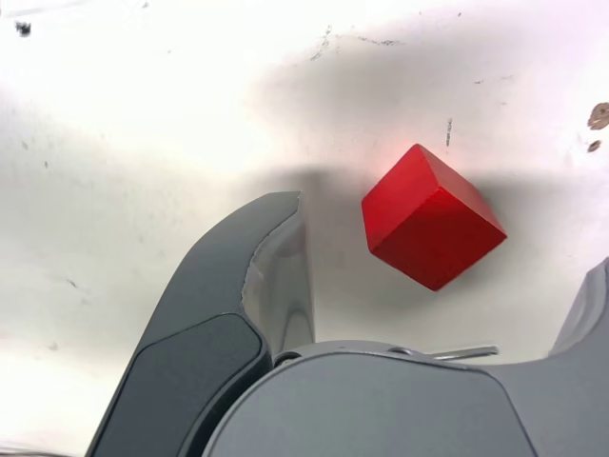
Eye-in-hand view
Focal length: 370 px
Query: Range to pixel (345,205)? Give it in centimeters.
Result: 18.6 cm or so.
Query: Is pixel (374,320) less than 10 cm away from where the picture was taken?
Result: no
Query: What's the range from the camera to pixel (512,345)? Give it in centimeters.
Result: Estimated at 24.5 cm.
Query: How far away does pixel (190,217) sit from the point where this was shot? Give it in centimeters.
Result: 19.4 cm or so.
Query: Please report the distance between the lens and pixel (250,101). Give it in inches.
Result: 6.2 in or so.
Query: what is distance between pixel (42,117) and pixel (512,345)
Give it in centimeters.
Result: Looks like 29.7 cm.
